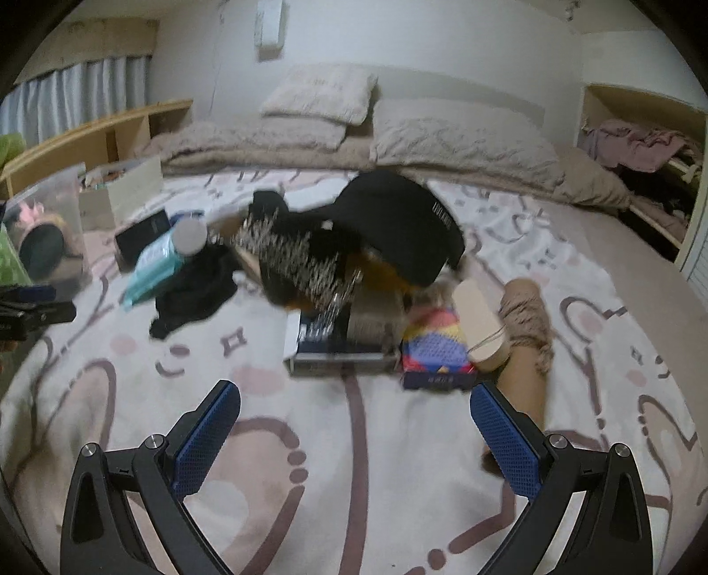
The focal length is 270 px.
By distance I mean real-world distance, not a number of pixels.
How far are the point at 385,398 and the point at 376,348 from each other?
1.65 inches

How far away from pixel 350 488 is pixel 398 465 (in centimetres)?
3.5

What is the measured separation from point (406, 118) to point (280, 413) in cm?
91.5

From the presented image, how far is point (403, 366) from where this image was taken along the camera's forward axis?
20.3 centimetres

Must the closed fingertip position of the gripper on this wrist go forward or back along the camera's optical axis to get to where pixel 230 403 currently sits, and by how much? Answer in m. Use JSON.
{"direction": "back", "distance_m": 0.030}

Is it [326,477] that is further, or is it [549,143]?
[549,143]

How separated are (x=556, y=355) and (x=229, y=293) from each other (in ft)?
1.172

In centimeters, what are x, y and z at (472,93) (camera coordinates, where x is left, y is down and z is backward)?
(-50.8, -92.6, -85.2)

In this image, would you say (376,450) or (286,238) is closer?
(376,450)

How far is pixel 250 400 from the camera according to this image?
0.621ft

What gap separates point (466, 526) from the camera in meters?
0.117

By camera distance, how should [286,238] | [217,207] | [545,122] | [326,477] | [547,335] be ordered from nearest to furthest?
[326,477], [547,335], [286,238], [217,207], [545,122]

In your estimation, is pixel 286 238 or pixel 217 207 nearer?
pixel 286 238

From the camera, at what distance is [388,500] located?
0.137m

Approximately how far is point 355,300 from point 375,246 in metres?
0.060

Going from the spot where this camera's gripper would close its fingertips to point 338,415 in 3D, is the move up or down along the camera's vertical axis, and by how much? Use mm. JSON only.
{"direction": "down", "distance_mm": 44}

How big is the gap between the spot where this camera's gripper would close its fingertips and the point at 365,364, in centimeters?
8.8

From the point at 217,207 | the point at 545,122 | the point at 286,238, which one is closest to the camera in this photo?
the point at 286,238

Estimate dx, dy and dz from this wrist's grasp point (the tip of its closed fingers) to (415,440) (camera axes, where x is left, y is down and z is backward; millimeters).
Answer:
(-40, 59, -42)

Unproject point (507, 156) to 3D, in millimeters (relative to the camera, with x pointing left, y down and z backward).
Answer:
(-477, -469, -677)

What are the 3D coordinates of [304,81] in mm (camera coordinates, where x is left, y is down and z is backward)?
(191, -825, -746)

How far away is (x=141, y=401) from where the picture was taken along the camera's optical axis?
0.169m

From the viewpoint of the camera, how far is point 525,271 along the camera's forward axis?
34.9 cm

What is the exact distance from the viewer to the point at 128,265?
13.36 inches

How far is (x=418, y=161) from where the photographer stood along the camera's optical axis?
2.334ft

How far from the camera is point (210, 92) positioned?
903 millimetres

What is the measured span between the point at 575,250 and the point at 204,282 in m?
0.614
